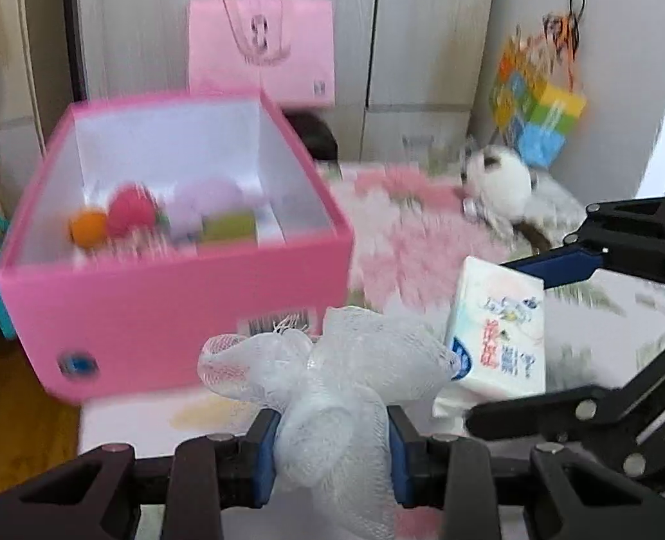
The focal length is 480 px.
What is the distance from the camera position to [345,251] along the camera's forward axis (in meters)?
0.267

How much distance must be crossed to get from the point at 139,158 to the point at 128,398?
0.283 meters

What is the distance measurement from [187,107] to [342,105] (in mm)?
812

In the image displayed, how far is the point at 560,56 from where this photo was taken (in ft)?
2.930

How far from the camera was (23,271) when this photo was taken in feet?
0.701

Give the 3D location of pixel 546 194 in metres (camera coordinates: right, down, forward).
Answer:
(0.290, -0.106, 0.601)

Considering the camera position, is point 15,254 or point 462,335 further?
point 15,254

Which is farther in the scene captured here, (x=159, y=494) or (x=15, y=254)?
(x=15, y=254)

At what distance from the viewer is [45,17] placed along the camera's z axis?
3.179 ft

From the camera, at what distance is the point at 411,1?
3.529 ft

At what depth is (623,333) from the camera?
38.5 centimetres

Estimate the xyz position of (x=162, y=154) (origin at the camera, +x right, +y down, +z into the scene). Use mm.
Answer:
(-179, -124, 476)

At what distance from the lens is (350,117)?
4.044 ft

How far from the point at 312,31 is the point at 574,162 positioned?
0.638 m

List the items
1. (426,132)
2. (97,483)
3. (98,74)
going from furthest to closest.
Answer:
(426,132), (98,74), (97,483)

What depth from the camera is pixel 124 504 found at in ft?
0.248

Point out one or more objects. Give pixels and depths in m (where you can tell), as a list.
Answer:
- pink box (175, 267): 0.238 m
- plush cat (500, 183): 0.488 m
- white mesh puff (342, 382)
- floral cloth (406, 228): 0.485 m
- orange ball (89, 227): 0.380 m

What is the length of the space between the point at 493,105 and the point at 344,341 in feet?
3.680
